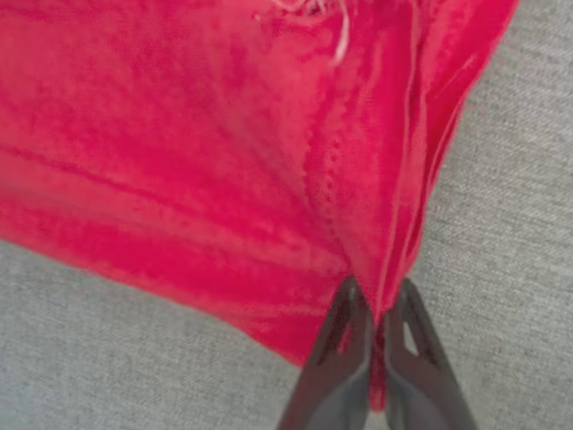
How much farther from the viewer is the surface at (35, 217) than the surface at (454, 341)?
2.4 centimetres
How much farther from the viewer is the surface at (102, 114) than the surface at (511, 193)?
2.2 centimetres
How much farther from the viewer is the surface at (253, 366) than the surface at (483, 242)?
2.1 centimetres
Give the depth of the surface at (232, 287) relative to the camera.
13.1 centimetres
